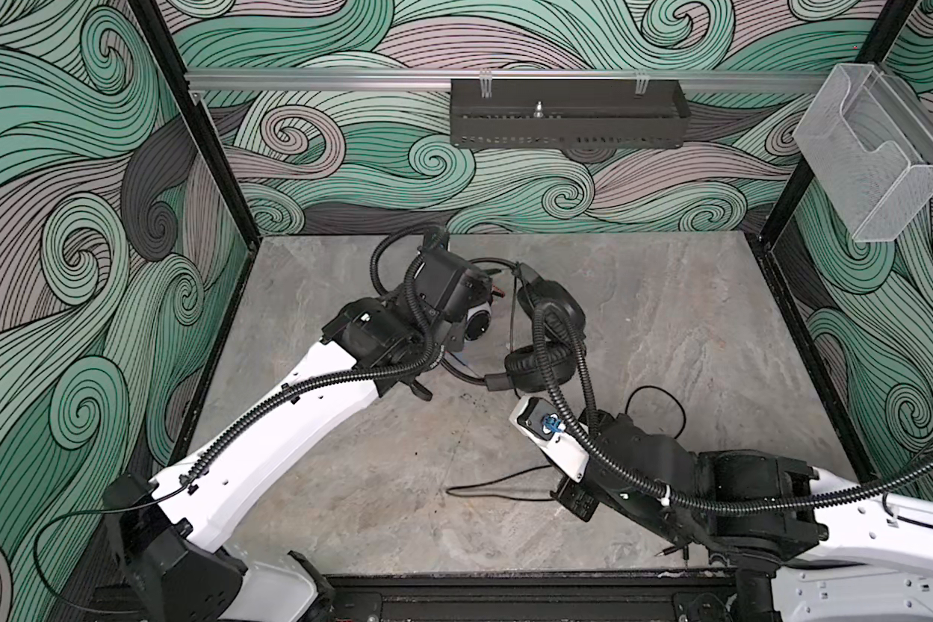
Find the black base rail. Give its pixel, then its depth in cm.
(529, 604), 76.9 cm
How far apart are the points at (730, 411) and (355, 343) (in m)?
0.744
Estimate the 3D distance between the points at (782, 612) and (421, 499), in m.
0.506
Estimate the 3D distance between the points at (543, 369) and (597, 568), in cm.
53.6
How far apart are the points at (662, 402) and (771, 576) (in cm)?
35.5
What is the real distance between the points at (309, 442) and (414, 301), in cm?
16.3
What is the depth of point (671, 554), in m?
0.810
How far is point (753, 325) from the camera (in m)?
1.103
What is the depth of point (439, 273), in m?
0.540
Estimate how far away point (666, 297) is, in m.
1.145
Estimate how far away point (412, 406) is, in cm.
97.4
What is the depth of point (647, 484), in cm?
40.6
